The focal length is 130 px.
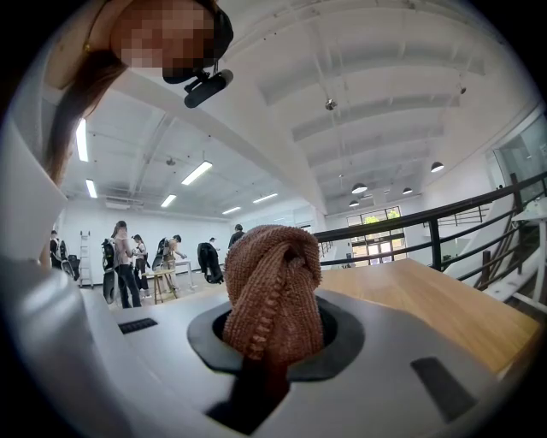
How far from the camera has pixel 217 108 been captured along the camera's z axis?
1017 mm

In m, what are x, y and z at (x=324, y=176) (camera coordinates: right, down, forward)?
(2.188, -1.997, 5.597)

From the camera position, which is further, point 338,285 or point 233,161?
point 233,161

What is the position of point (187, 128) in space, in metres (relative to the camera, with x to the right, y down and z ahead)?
(-2.069, -2.117, 2.274)

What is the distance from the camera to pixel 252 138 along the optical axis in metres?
1.538

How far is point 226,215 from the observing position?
6.902 m

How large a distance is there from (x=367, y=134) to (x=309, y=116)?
2.104m

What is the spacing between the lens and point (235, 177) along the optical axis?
4922mm

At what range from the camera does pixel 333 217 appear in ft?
22.743

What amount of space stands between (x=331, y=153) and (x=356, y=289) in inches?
189.02

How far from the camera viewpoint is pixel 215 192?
224.70 inches

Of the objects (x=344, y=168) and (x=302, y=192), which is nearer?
(x=302, y=192)

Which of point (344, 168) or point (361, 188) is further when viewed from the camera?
point (344, 168)

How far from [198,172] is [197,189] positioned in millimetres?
2747

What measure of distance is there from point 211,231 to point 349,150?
7621 mm

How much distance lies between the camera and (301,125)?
2.982 meters

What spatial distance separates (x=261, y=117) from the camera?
6.137ft

